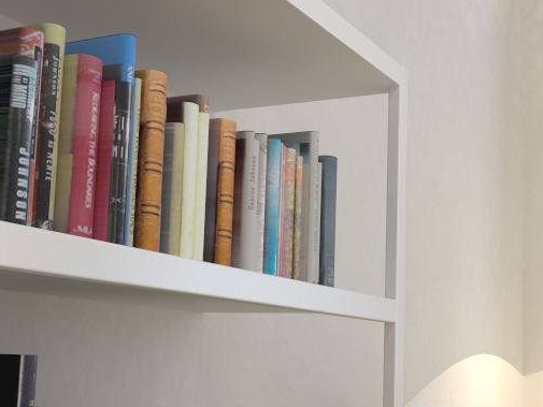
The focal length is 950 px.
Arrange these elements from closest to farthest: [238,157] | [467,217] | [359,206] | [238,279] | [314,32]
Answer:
[238,279], [238,157], [314,32], [359,206], [467,217]

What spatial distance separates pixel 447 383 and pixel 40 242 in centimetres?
275

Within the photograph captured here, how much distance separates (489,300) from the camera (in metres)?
4.02

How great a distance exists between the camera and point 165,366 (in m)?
1.92

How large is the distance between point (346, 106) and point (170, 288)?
67.4 inches

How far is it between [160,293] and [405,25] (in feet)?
6.59

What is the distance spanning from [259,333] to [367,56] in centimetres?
81

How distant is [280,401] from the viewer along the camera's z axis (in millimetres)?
2337

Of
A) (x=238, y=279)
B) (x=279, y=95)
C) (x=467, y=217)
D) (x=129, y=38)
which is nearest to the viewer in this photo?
(x=129, y=38)

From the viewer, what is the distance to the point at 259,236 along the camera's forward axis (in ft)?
4.80

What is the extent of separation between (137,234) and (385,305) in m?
0.68

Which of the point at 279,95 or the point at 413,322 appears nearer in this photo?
the point at 279,95

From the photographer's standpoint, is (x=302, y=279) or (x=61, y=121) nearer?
(x=61, y=121)

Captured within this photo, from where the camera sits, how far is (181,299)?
5.30ft

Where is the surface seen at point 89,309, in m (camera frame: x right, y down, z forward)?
(-0.33, 0.19, 1.72)

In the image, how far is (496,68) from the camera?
427 centimetres

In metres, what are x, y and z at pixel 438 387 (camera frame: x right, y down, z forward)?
(0.60, 0.66, 3.38)

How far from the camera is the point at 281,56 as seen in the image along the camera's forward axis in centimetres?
172

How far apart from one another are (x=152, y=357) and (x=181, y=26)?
669 millimetres

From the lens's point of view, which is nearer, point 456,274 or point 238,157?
point 238,157

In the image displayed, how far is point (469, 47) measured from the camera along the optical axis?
391 cm

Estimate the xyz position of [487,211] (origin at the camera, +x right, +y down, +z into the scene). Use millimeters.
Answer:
(920, 32, 4045)

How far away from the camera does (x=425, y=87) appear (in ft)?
11.2
